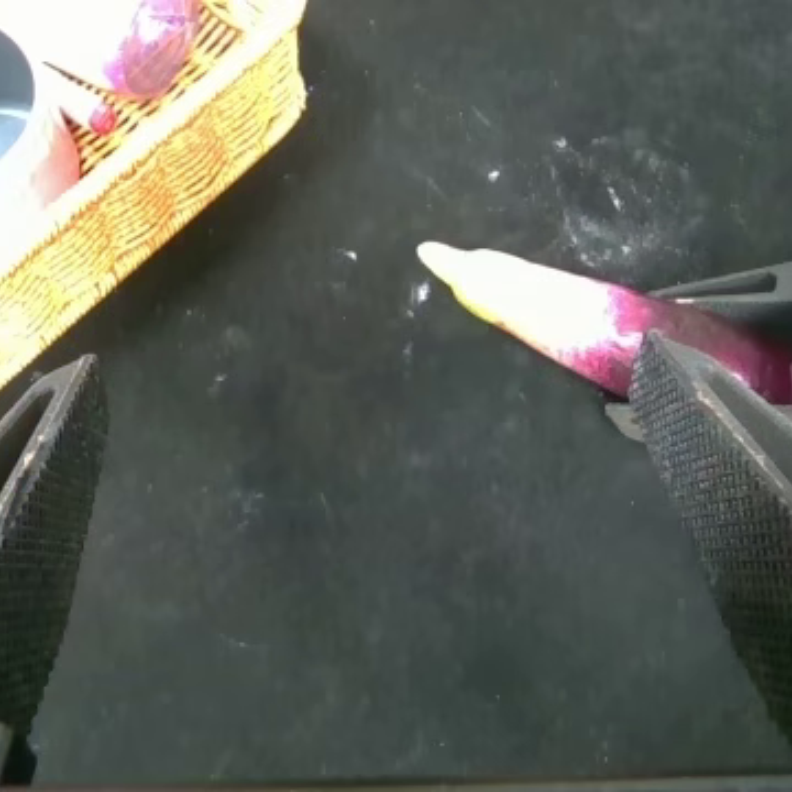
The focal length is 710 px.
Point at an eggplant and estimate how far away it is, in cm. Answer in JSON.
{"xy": [588, 326], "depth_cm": 27.6}
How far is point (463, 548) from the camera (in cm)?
28.3
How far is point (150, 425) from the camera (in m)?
0.298
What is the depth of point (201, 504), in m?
0.289
